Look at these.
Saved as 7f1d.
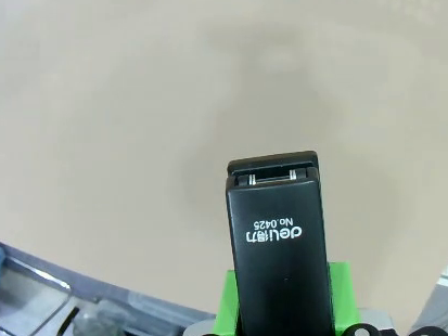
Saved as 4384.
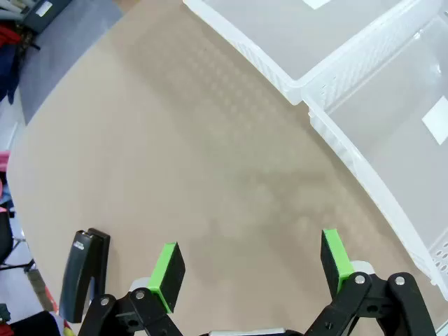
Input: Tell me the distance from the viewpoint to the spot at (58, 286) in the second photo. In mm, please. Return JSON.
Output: {"value_mm": 299}
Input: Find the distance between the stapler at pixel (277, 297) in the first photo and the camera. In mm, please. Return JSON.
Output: {"value_mm": 107}
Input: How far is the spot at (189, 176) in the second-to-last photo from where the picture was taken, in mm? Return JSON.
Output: {"value_mm": 378}
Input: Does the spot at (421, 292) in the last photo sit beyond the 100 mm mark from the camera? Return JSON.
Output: {"value": true}
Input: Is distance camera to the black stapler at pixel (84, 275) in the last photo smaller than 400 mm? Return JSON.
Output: {"value": true}
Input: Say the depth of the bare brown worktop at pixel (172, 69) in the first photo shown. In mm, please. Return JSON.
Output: {"value_mm": 349}
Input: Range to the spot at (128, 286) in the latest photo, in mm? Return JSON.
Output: {"value_mm": 269}
